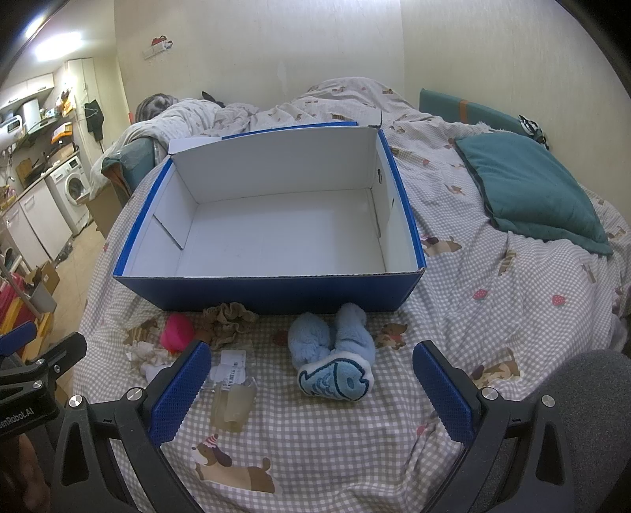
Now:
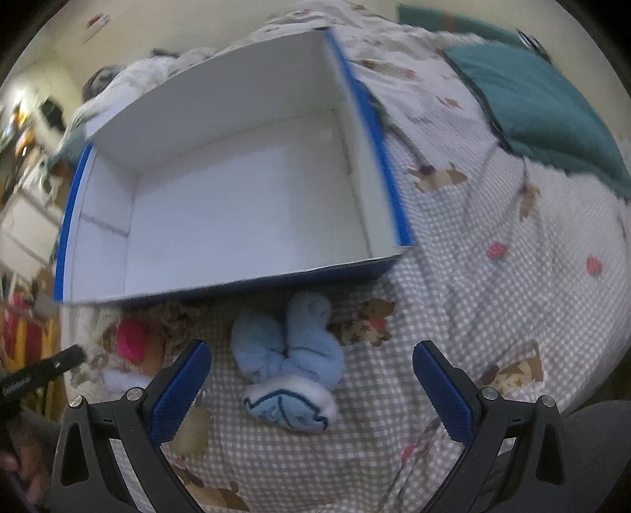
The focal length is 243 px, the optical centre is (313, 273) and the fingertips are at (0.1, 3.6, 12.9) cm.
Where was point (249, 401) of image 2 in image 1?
[306, 372]
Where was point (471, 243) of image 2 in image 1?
[462, 291]
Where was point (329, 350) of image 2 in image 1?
[367, 341]
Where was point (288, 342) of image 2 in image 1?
[337, 336]
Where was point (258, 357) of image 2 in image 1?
[311, 347]
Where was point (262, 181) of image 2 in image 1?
[311, 231]
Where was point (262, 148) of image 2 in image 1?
[312, 207]
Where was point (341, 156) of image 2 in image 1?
[373, 222]
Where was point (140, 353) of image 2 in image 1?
[186, 345]
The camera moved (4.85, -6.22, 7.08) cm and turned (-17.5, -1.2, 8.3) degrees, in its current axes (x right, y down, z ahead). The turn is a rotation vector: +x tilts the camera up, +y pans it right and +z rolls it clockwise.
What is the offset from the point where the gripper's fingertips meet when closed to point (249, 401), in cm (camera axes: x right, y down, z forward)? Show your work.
Same point in image 1: (306, 372)
Lens distortion: too large to triangulate
Depth by eye: about 14.1 cm
Right of the camera: about -4.2 cm
Down from the camera: about 8.4 cm
From the fingertips = (right, down, depth) - fingertips = (-4.2, 8.4, 14.1) - (0.1, 3.6, 12.9) = (-4.3, 4.8, 1.2) cm
Between the fingers? no
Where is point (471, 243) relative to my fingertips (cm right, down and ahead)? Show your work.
Same point in image 1: (462, 291)
Lens distortion: too large to triangulate
Depth by eye: about 20.3 cm
Right of the camera: about 15.7 cm
Down from the camera: about -3.0 cm
From the fingertips = (right, down, depth) - fingertips = (15.7, -3.0, 20.3) - (0.1, 3.6, 12.9) = (15.6, -6.6, 7.4) cm
Between the fingers? no
